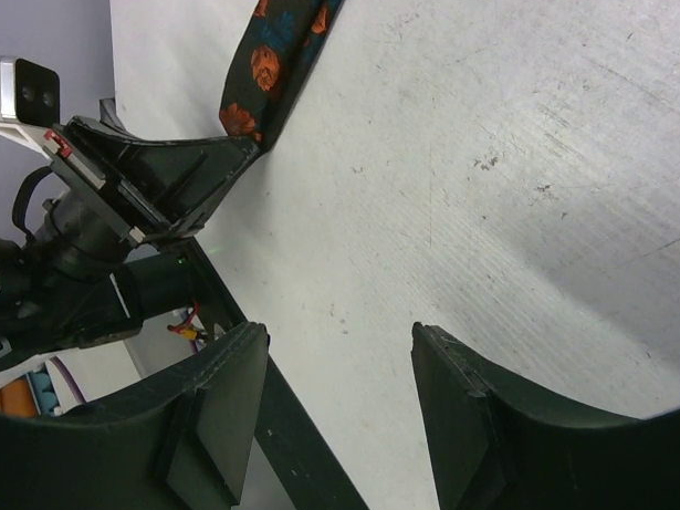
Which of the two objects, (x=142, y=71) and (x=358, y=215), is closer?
(x=358, y=215)

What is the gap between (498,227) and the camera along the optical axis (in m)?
0.182

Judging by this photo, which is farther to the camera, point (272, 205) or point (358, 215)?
point (272, 205)

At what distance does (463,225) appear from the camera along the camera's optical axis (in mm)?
194

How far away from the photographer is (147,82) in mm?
448

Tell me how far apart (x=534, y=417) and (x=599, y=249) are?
110 mm

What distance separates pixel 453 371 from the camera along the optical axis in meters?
0.097

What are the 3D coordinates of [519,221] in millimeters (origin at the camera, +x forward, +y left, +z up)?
(173, -72, 13)

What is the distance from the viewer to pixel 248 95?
0.911 feet

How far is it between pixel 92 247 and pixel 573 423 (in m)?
0.311

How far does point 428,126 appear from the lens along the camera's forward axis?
0.195m

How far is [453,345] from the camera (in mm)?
114

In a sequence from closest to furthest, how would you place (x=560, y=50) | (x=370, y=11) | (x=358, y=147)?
(x=560, y=50)
(x=370, y=11)
(x=358, y=147)

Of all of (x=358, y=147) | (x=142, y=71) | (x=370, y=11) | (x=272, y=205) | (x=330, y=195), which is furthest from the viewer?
(x=142, y=71)

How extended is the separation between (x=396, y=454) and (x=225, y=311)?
0.725 feet

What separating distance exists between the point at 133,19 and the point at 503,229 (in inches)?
17.21

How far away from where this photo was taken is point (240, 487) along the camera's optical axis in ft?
0.371

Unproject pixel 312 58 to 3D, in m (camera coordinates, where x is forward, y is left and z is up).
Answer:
(0.241, 0.015, 0.109)

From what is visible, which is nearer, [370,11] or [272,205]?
[370,11]

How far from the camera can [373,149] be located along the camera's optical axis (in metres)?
0.225

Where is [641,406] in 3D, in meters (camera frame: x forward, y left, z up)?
(0.155, -0.109, -0.055)

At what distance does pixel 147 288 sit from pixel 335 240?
0.249 metres

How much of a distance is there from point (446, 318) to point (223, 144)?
0.607ft
